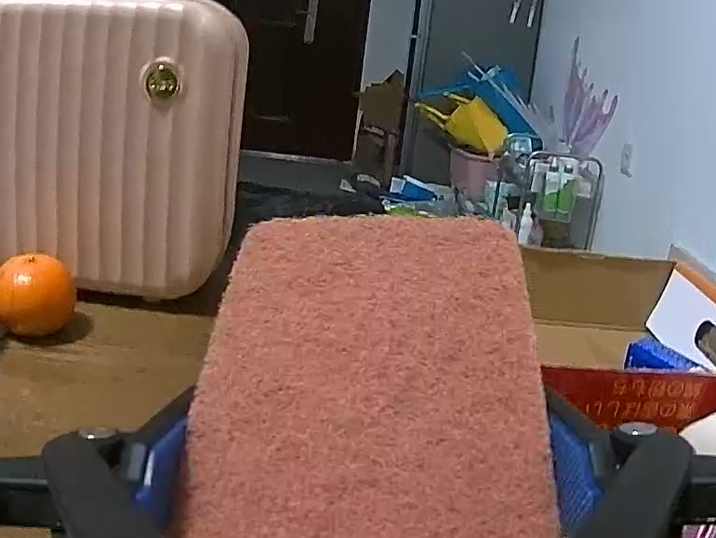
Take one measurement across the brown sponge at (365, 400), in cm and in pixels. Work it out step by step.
True span ≈ 6.6 cm
Edges: (191, 400), (545, 402)
Span in pixels = √((545 − 191)² + (402 − 400)²) = 354 px
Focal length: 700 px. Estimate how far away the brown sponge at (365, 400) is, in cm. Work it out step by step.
Distance from the camera = focal length × true span / span in pixels = 700 × 6.6 / 354 = 13.1 cm
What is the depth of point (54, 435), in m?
0.349
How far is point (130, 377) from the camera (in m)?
0.422
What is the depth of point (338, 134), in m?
4.883
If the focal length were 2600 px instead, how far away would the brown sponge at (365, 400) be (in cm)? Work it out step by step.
Distance from the camera = focal length × true span / span in pixels = 2600 × 6.6 / 354 = 48.5 cm
